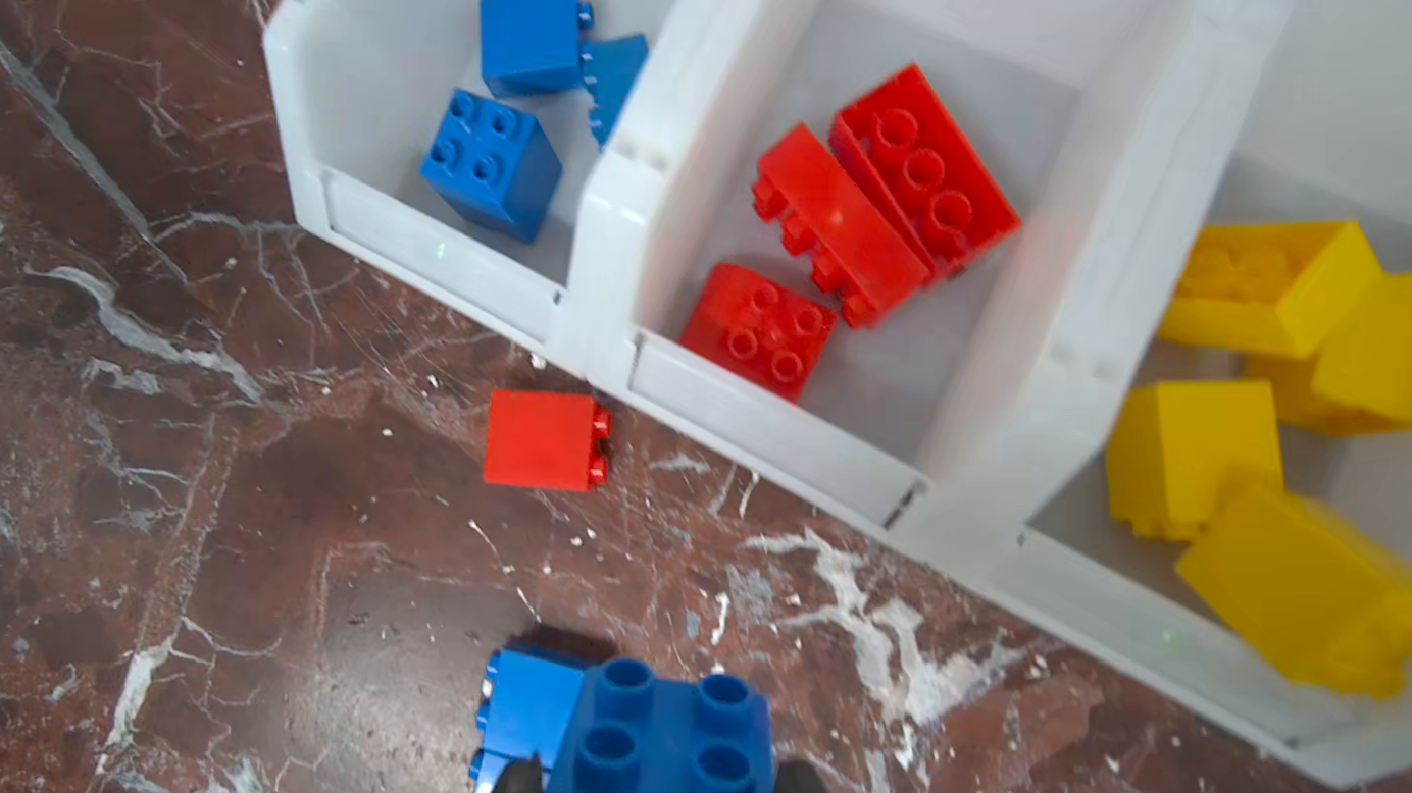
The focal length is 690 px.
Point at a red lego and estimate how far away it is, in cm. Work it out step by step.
Pixel: (547, 428)
Opposite edges: (488, 436), (598, 445)
Apparent span = √((598 - 488)² + (445 - 436)²) = 110 px
Actual span ≈ 4.0 cm
Distance from the camera = focal length × actual span / apparent span = 690 × 4.0 / 110 = 25.1 cm
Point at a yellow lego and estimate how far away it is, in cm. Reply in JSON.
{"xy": [1329, 606], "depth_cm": 17.1}
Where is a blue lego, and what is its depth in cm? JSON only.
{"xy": [493, 169], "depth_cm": 23.1}
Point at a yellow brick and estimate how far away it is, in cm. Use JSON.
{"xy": [1194, 440], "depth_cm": 20.0}
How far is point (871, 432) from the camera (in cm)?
24.4
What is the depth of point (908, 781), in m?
0.231
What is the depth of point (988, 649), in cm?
23.3
